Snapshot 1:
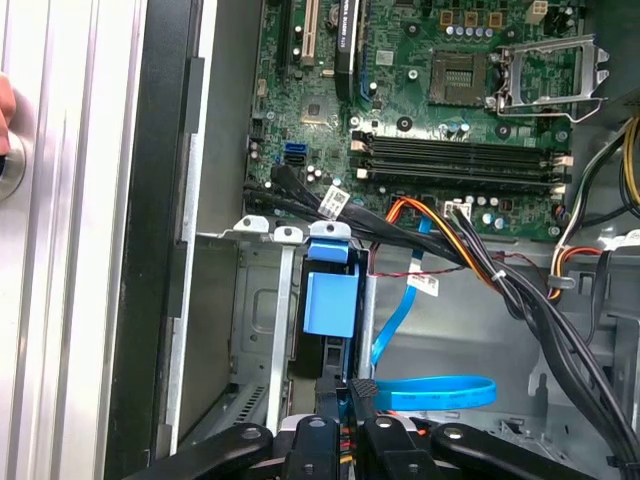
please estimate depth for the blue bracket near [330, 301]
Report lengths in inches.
6.6 in
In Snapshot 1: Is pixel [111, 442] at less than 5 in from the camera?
Nope
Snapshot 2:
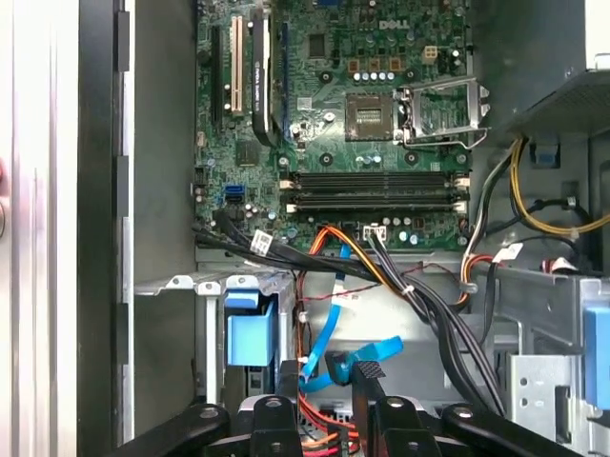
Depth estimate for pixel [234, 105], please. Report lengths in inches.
13.0 in
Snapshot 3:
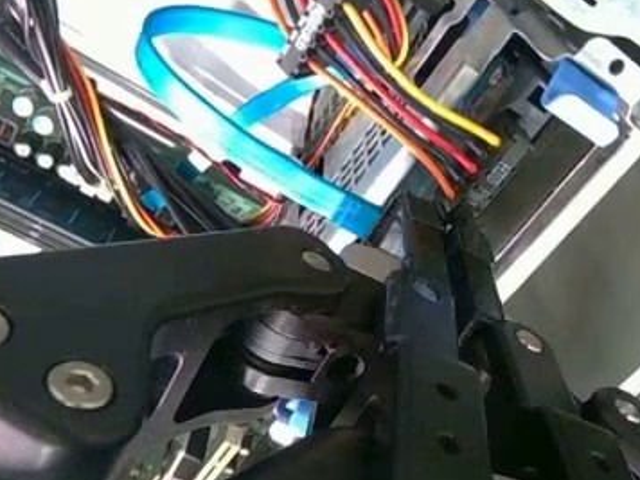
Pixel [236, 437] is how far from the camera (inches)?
14.8 in
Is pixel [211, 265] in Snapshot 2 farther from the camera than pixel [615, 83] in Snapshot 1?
Yep
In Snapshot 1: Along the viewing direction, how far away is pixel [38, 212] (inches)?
13.7 in
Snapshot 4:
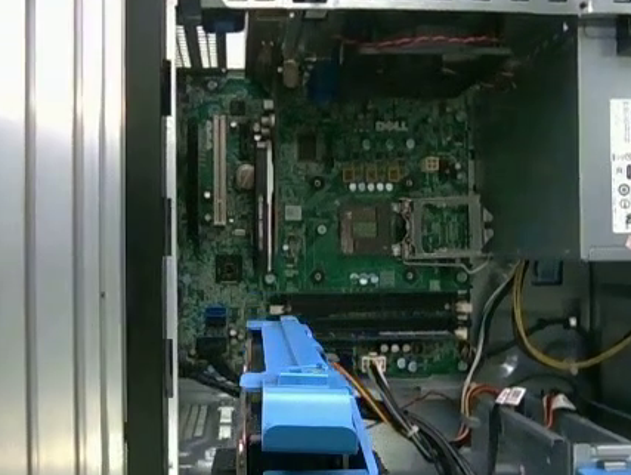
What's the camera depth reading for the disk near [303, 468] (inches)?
4.5 in
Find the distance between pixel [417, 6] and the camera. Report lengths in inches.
12.9 in
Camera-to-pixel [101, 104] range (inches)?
18.7 in
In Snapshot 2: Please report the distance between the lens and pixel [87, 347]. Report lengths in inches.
7.4 in
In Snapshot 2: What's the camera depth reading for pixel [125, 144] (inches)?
7.7 in
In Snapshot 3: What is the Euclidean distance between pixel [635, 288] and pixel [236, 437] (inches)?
9.2 in
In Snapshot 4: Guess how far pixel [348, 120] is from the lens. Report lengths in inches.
19.0 in
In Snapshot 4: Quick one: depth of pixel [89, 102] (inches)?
18.6 in
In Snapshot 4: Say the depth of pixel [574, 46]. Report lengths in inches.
14.2 in
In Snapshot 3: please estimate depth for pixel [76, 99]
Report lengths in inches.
9.4 in
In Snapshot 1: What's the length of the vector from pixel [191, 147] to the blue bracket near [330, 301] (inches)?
3.4 in
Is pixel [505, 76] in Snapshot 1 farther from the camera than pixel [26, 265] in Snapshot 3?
Yep
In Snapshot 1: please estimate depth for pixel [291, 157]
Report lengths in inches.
12.1 in
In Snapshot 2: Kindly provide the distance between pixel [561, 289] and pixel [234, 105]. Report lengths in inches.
10.9 in
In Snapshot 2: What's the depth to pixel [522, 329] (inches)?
9.4 in
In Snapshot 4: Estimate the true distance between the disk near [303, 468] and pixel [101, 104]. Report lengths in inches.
16.9 in
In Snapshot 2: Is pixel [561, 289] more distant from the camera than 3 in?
Yep
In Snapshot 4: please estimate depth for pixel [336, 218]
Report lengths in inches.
18.8 in
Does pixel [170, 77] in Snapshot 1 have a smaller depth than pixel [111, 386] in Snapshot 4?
Yep
